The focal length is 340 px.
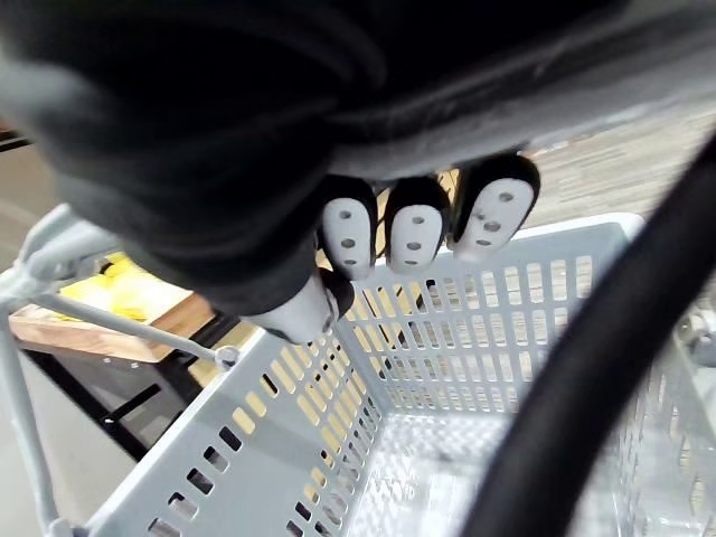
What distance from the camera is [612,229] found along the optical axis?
0.214 metres

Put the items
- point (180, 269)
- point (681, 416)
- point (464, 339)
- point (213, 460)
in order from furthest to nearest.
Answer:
point (464, 339) > point (213, 460) > point (681, 416) > point (180, 269)

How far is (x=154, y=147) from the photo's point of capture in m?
0.045

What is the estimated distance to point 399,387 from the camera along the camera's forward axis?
0.351 metres

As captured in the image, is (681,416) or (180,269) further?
(681,416)

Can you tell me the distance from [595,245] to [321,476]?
0.897 ft

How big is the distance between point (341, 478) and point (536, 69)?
1.098 feet

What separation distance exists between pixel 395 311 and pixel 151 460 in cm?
21.5

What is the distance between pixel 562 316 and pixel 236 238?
0.262 meters

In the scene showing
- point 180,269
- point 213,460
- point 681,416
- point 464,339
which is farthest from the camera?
point 464,339

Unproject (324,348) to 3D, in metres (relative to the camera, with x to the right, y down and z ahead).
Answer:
(-0.024, 0.064, 0.322)

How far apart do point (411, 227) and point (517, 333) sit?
227 millimetres

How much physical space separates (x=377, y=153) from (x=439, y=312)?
252 mm

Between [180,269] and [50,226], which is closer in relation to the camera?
[180,269]

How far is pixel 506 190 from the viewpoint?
0.077m

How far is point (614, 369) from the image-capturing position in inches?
1.59

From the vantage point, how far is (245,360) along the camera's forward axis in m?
0.245

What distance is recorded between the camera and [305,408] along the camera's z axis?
0.287 meters

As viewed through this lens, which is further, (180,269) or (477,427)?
(477,427)

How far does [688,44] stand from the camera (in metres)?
0.042

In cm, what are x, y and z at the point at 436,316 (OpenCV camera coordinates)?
(7.6, 3.0, 29.6)

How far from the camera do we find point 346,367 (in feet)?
1.106

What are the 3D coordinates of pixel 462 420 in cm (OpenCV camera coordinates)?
(11.4, 14.0, 34.2)
